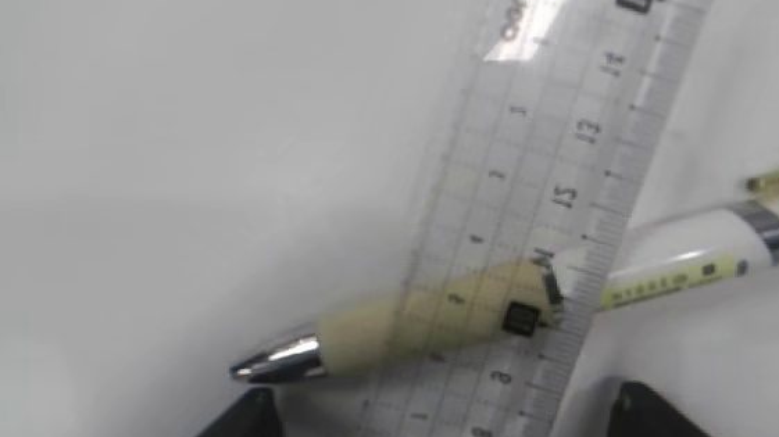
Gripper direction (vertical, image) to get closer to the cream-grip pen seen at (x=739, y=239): up.
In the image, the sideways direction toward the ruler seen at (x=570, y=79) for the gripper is right.
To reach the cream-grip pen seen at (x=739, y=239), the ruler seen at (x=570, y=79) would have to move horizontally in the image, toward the right.
